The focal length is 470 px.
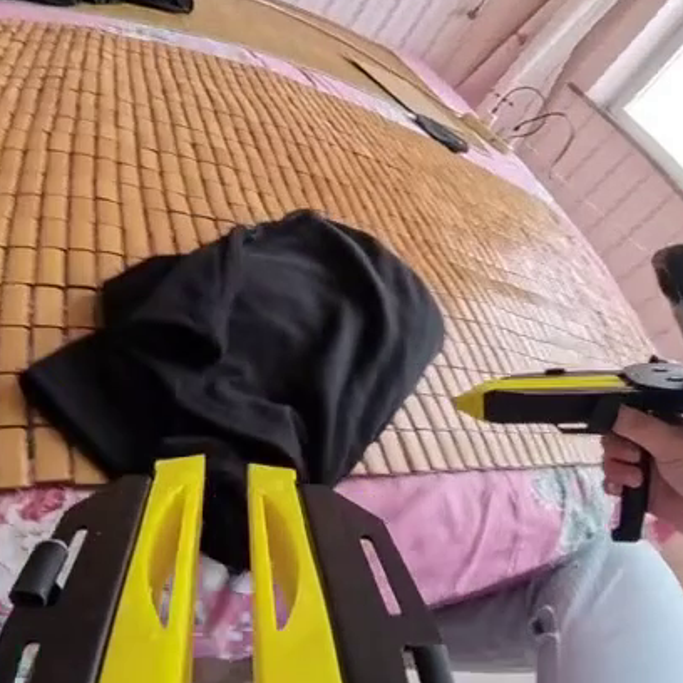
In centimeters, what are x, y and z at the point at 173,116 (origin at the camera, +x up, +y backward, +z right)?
(31.3, -58.6, -20.7)

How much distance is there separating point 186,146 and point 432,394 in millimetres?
405

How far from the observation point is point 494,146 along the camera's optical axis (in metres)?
1.545

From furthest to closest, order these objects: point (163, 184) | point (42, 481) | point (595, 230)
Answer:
point (595, 230) > point (163, 184) > point (42, 481)

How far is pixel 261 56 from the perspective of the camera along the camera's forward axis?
0.966 meters

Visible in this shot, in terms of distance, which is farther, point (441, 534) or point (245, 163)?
point (245, 163)

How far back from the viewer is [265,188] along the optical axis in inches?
22.21

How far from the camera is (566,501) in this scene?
52.6cm

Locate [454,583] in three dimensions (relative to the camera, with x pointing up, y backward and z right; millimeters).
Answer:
(-205, -379, 108)

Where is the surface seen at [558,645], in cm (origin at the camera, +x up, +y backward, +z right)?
(-30.6, -42.2, 25.5)

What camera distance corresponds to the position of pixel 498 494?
45.1 cm

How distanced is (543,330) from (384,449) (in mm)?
493

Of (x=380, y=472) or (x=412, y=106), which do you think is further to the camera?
(x=412, y=106)

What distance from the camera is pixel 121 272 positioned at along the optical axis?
359 mm

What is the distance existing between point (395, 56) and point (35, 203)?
72.86 inches

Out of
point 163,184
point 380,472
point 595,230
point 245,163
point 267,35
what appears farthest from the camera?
point 595,230

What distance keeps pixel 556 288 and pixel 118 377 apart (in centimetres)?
90.7

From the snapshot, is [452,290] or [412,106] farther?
[412,106]

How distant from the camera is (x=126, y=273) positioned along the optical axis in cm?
34.8

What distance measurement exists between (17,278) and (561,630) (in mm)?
629

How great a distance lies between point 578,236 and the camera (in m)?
1.441

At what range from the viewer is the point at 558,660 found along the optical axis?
40.6cm

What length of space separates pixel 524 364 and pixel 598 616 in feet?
1.105
